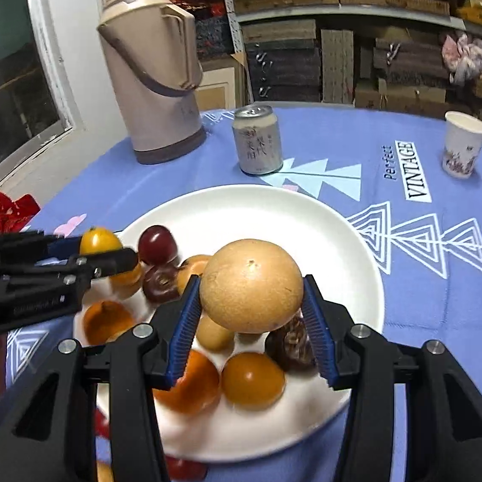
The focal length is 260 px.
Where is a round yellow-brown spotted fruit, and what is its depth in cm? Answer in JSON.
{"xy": [251, 283], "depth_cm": 9.9}
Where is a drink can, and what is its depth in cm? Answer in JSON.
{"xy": [255, 122], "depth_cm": 32.0}
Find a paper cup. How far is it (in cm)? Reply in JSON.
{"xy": [465, 134], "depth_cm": 24.8}
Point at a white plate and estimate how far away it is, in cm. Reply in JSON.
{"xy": [204, 220], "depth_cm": 28.3}
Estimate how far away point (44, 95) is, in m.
0.971
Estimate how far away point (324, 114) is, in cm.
51.1
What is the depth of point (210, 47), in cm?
124.7
